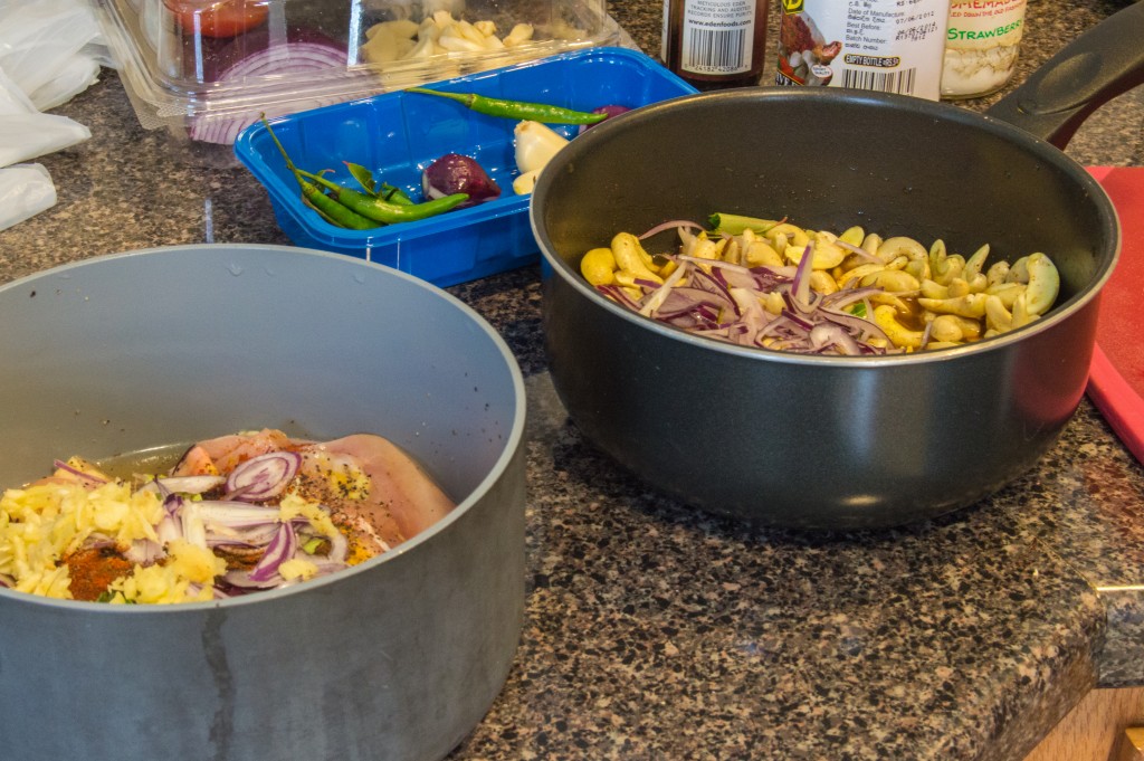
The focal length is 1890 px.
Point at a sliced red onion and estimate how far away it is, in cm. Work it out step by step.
Position in the image: (275, 78)
Edges: (190, 122), (343, 46)
Size in pixels = sqrt((343 - 190)**2 + (122 - 46)**2) = 171 px
True size ~ 8.1 cm
Depth = focal length * true size / size in pixels = 1890 * 8.1 / 171 = 89.5 cm
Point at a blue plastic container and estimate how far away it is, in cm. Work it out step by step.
Position in the image: (430, 138)
Edges: (276, 212), (684, 83)
Size in pixels = sqrt((684 - 276)**2 + (212 - 83)**2) = 428 px
True size ~ 19.1 cm
Depth = focal length * true size / size in pixels = 1890 * 19.1 / 428 = 84.3 cm
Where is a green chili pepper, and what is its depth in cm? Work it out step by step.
Position in the image: (516, 107)
Edges: (409, 89), (603, 120)
Size in pixels = sqrt((603 - 409)**2 + (120 - 89)**2) = 196 px
True size ~ 9.0 cm
Depth = focal length * true size / size in pixels = 1890 * 9.0 / 196 = 86.8 cm
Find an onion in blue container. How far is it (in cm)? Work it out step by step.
Position in the image: (459, 180)
Edges: (421, 173), (498, 188)
Size in pixels = sqrt((498 - 421)**2 + (188 - 173)**2) = 78 px
True size ~ 3.4 cm
Depth = focal length * true size / size in pixels = 1890 * 3.4 / 78 = 82.4 cm
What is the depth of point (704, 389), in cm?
61.6
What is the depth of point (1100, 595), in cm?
65.0
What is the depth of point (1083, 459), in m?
0.704
